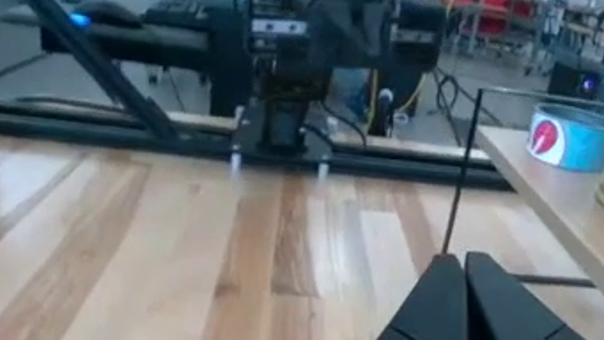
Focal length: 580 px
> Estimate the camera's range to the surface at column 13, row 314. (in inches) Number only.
17.2
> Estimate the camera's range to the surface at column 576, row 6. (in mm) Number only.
4178
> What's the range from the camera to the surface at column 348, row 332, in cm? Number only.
44.4
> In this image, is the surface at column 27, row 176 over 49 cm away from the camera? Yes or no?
yes
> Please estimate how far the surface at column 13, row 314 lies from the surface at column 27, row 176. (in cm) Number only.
26.0
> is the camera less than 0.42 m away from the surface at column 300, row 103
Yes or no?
no
